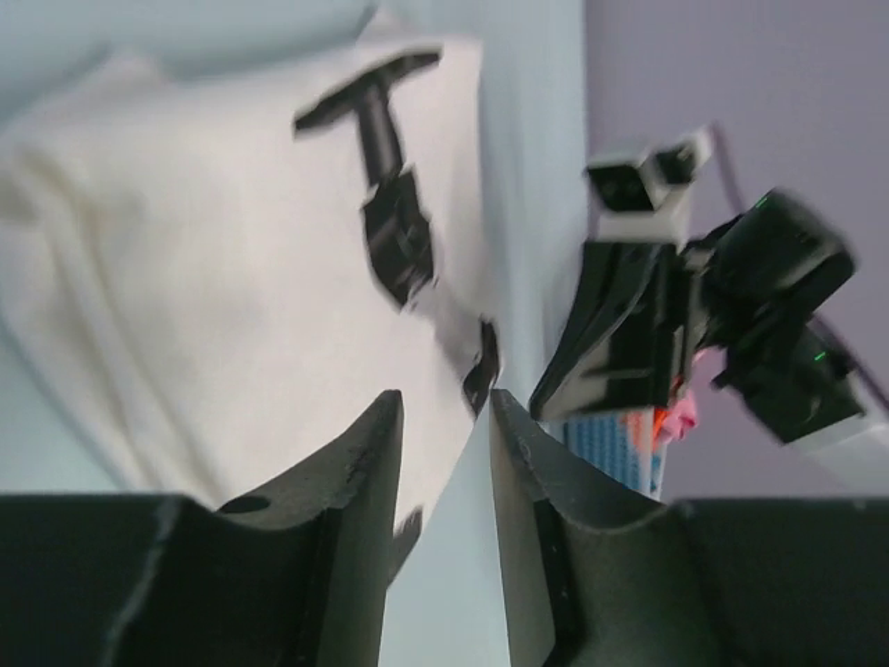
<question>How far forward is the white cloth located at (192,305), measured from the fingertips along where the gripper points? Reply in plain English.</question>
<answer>Approximately 0.027 metres.</answer>
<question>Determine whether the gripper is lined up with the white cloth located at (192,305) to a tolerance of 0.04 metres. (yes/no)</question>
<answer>no</answer>
